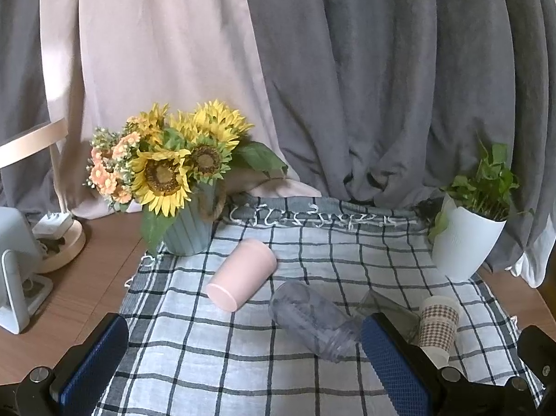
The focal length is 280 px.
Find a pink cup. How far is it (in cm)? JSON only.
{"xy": [242, 274], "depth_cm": 41.2}
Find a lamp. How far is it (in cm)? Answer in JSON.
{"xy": [28, 143], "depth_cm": 36.2}
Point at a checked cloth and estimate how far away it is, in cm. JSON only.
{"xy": [248, 406], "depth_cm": 29.8}
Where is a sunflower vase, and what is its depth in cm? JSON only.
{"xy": [183, 180], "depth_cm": 35.1}
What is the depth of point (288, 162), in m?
0.648
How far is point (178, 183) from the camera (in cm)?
35.7
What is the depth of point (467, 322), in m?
0.357
